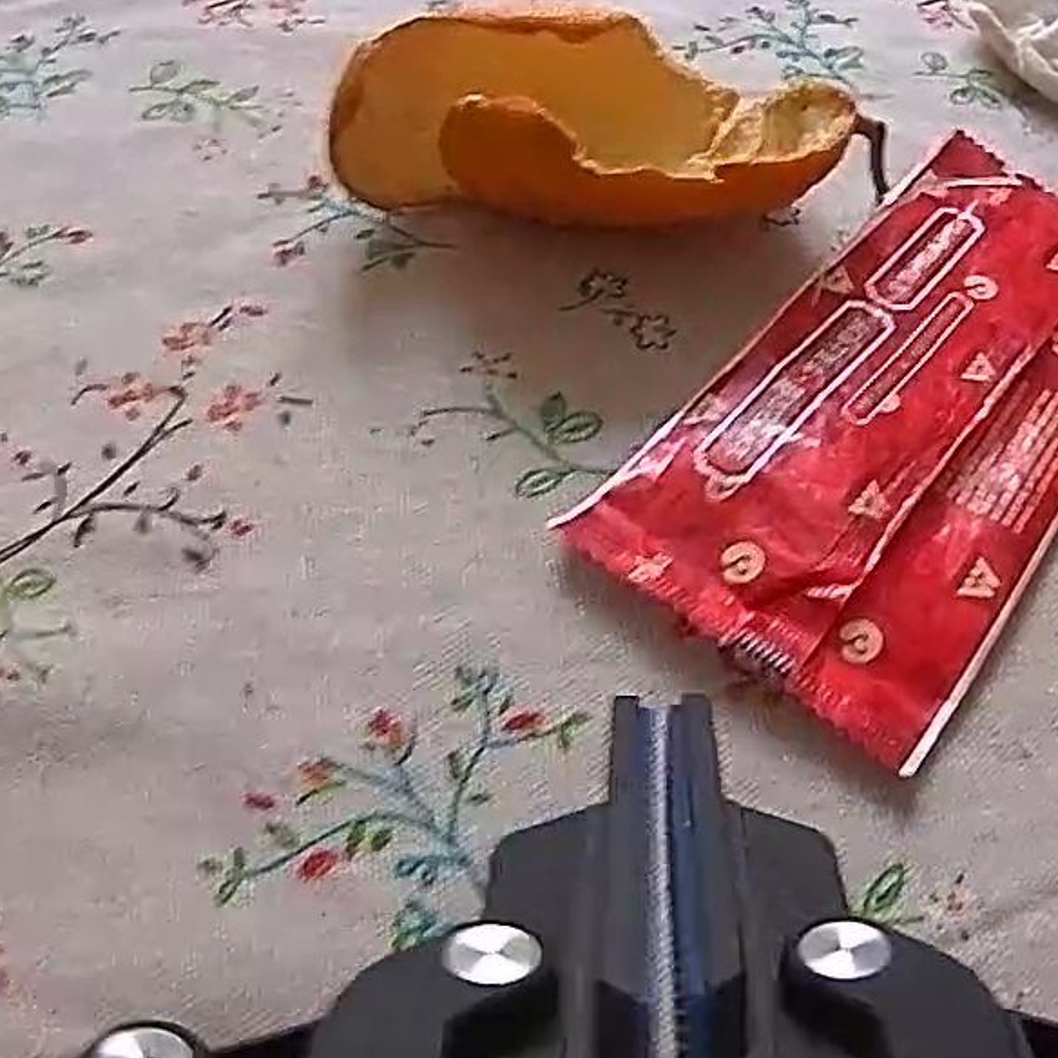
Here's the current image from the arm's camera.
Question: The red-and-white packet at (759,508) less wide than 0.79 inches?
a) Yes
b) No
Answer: b

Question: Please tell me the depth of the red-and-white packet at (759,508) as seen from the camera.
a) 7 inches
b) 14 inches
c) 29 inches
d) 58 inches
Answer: a

